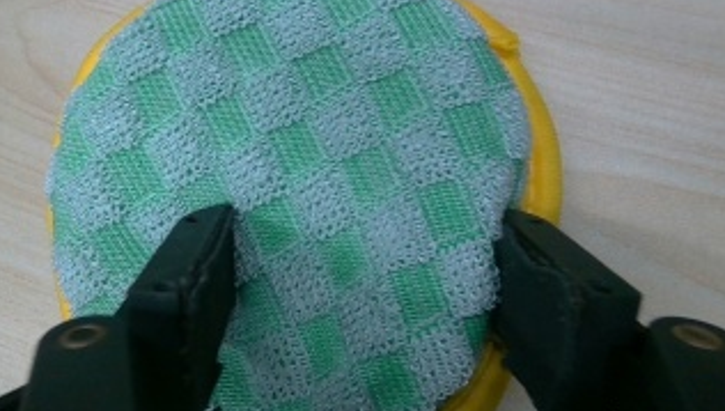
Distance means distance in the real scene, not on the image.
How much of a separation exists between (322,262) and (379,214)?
0.014 m

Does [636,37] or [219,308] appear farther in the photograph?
[636,37]

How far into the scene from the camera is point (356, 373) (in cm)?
9.3

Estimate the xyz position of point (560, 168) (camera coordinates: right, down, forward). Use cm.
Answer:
(4.4, -0.8, 11.7)

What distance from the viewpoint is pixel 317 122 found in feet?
0.326

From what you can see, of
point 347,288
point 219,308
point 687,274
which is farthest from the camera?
point 687,274

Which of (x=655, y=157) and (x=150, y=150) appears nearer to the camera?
(x=150, y=150)

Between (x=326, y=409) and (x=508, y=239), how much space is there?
4.5 cm

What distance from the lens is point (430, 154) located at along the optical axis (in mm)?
99

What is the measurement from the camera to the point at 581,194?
12.5 centimetres

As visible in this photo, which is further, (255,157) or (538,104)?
(538,104)

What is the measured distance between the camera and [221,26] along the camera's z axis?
10.3 centimetres

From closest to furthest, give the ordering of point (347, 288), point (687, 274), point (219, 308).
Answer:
point (219, 308) < point (347, 288) < point (687, 274)

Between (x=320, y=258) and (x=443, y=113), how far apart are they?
0.037 meters

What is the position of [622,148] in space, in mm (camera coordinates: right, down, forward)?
(62, -14, 126)

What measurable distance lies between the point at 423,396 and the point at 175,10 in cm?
9.3

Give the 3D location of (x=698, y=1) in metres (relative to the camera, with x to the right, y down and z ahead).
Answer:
(0.082, -0.050, 0.131)

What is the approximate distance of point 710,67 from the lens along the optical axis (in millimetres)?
128

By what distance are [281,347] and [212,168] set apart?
38 millimetres

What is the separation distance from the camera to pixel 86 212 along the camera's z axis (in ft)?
0.325

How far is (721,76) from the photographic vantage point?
12.8cm

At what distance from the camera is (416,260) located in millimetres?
95

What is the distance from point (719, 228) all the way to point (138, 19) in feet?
0.454
